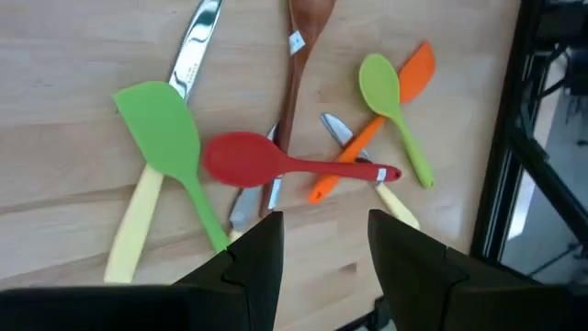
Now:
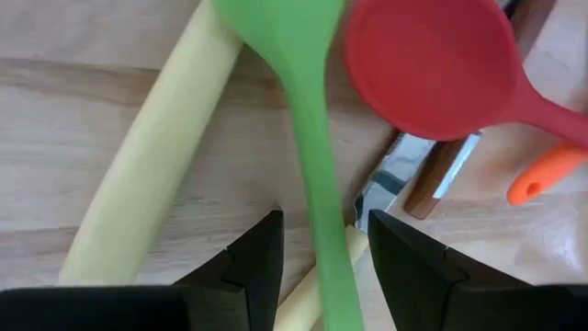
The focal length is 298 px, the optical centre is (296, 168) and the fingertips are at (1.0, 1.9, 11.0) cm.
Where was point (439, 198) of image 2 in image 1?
[272, 208]
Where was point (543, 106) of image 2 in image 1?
[297, 163]
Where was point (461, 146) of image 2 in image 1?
[273, 183]
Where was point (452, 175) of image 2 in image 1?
[273, 197]
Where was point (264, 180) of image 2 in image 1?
[183, 218]
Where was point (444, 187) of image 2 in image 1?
[271, 203]
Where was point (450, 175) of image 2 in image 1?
[273, 197]
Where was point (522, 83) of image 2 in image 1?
[280, 158]
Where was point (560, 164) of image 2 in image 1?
[327, 181]
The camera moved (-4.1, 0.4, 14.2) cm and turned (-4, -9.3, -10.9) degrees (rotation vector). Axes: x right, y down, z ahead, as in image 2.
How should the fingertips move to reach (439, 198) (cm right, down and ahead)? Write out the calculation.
Match in image 1: (272, 208)
Lens distortion: small
Corrected for the turn = (272, 208) rotated by (4, 9.3, 10.9) degrees = (315, 186)
Shift in x = 315 - 439 = -124 px
Pixels from centre = 315 - 296 = 19 px
Depth = (focal length · move right - pixels from centre · move ahead) / shift = (298 · (-4.1) - 19 · 14.2) / (-124) = (-1221.8 - 269.8) / (-124) = -1491.6 / (-124) = 12.0 cm
Right of the camera = (x - centre x) · depth / focal length = (439 - 296) · 12.0 / 298 = 5.8 cm
Down from the camera = (y - centre y) · depth / focal length = (198 - 168) · 12.0 / 298 = 1.2 cm
Offset = (right, down, depth) - fingertips = (5.8, 1.2, 12.0) - (1.0, 1.9, 11.0) = (4.8, -0.7, 1.0) cm
Is that point where the fingertips would close? maybe
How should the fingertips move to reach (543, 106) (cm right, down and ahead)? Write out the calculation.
Match in image 1: (297, 163)
Lens distortion: small
Corrected for the turn = (297, 163) rotated by (4, 9.3, 10.9) degrees = (349, 147)
Shift in x = 349 - 543 = -194 px
Pixels from centre = 349 - 296 = 53 px
Depth = (focal length · move right - pixels from centre · move ahead) / shift = (298 · (-4.1) - 53 · 14.2) / (-194) = (-1221.8 - 752.6) / (-194) = -1974.4 / (-194) = 10.2 cm
Right of the camera ≈ 8.6 cm
Down from the camera ≈ -2.2 cm
Offset = (right, down, depth) - fingertips = (8.6, -2.2, 10.2) - (1.0, 1.9, 11.0) = (7.6, -4.1, -0.8) cm
Is that point where the fingertips would close? no
